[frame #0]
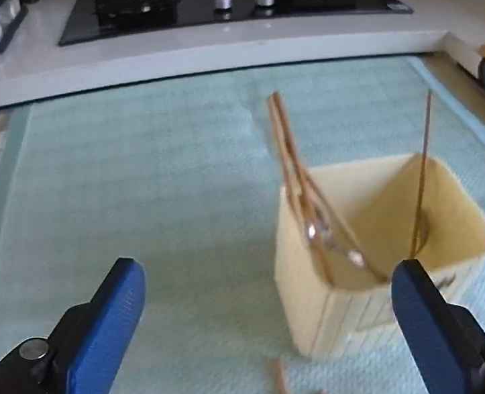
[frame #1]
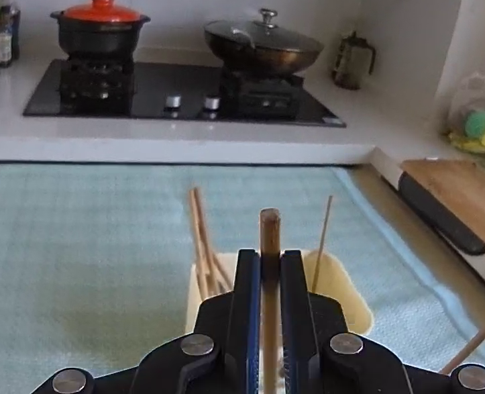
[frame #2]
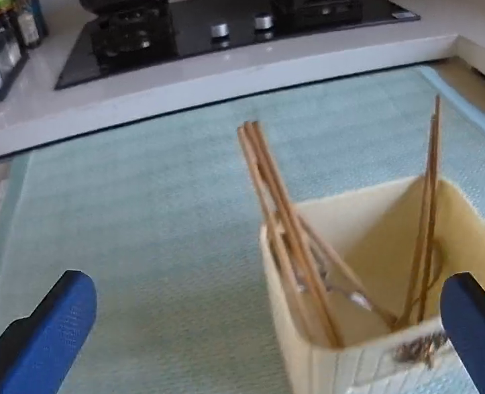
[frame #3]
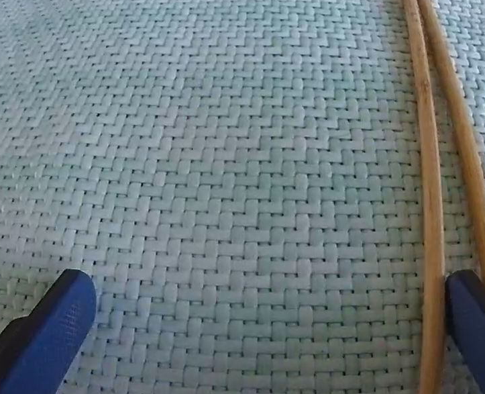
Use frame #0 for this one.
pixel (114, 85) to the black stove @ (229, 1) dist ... 286mm
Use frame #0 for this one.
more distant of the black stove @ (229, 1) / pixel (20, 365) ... The black stove @ (229, 1)
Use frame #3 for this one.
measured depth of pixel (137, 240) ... 126mm
